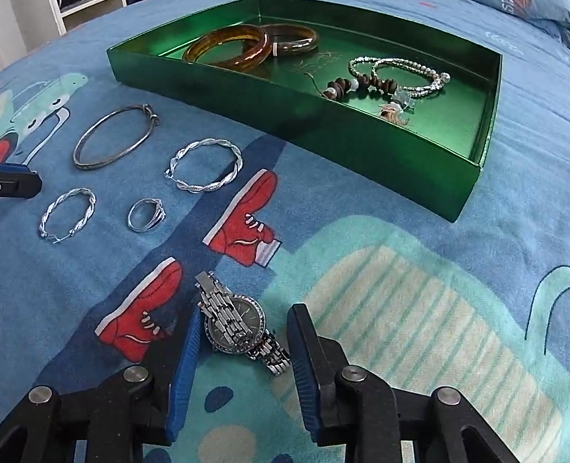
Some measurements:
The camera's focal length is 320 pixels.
the surface at (131, 381) camera depth: 6.8 centimetres
distance from camera to the silver wristwatch at (234, 322): 11.2 centimetres
the surface at (102, 208) minus the surface at (195, 266) depth: 2.2 centimetres
the surface at (43, 340) depth: 10.7 centimetres
far object the surface at (295, 56) vs the surface at (10, 205): the surface at (295, 56)
depth to the surface at (368, 65): 24.6 centimetres
